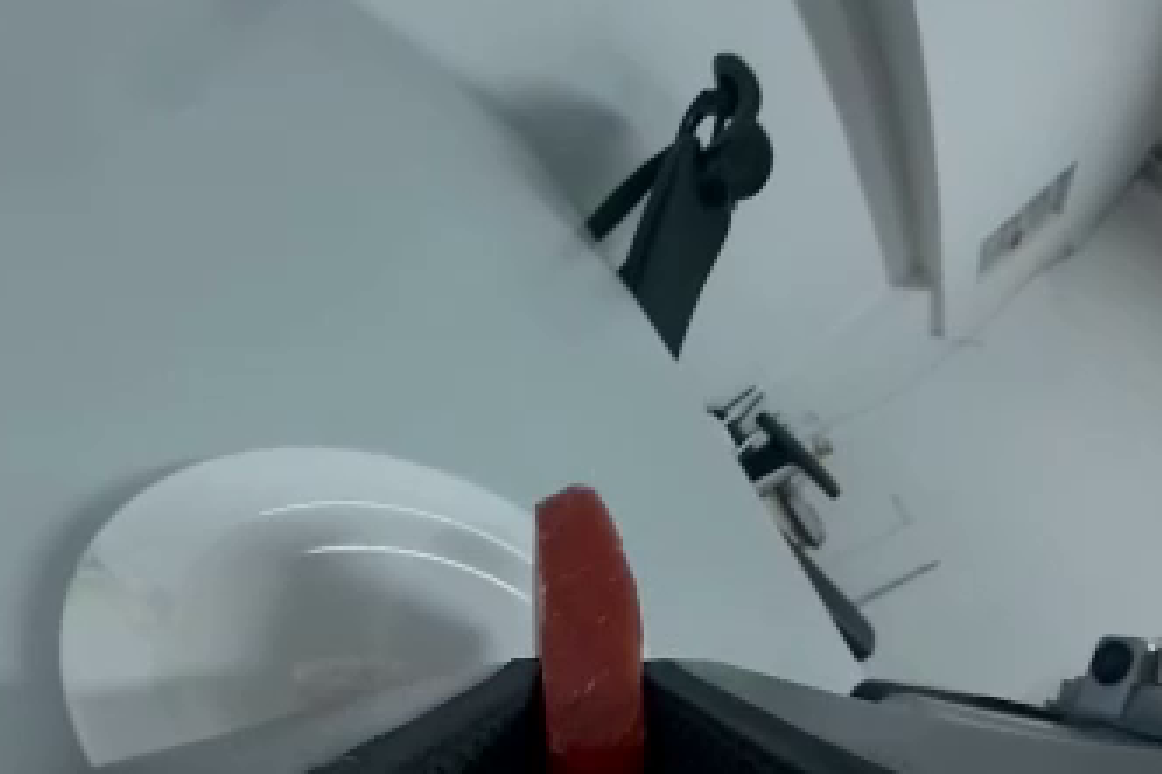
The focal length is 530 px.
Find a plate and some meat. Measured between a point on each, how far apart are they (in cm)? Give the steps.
Plate: at (253, 600), depth ≈ 9.5 cm
Meat: at (589, 656), depth ≈ 9.1 cm
Difference in the image plane ≈ 6.9 cm
Depth difference = 9.5 - 9.1 = 0.4 cm
Straight-line distance = sqrt(difference in the image plane^2 + depth difference^2) = sqrt(6.9^2 + 0.4^2) = 6.9 cm
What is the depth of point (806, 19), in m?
0.80
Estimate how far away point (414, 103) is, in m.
0.43
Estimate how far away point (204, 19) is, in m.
0.24
